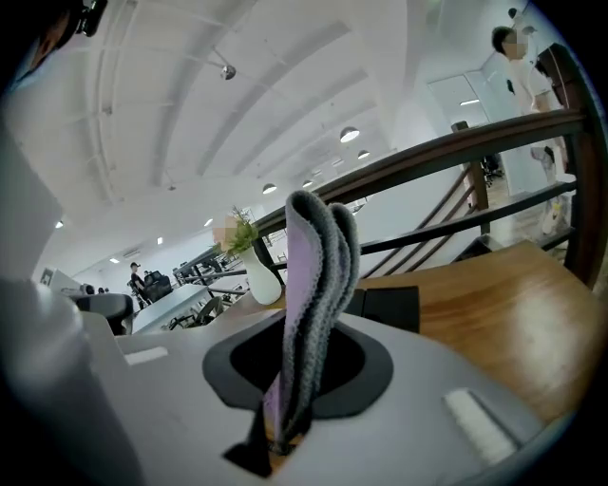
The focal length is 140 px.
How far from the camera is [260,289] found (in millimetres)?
467

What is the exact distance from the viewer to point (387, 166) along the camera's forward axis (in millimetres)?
347

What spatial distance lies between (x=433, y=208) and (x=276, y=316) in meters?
1.960

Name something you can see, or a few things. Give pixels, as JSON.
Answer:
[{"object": "telephone", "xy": [390, 308]}]

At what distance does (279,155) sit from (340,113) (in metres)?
2.570

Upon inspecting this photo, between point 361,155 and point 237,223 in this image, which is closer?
point 237,223

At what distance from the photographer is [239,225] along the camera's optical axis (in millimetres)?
377

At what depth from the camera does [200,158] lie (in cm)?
358.1

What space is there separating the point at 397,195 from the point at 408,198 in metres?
0.145

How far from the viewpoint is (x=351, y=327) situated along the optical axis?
0.242 ft

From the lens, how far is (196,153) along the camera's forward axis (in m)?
3.290

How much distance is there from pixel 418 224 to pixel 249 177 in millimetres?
6088

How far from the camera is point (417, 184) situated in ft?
4.501

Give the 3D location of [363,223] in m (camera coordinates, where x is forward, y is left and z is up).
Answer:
(1.821, -0.824, 0.235)

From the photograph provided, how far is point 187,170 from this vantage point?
3744 mm

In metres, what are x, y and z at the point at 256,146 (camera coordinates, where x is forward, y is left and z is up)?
(4.148, 1.494, 3.123)

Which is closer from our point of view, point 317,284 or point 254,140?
point 317,284

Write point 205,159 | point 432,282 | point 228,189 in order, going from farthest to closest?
point 228,189 → point 205,159 → point 432,282
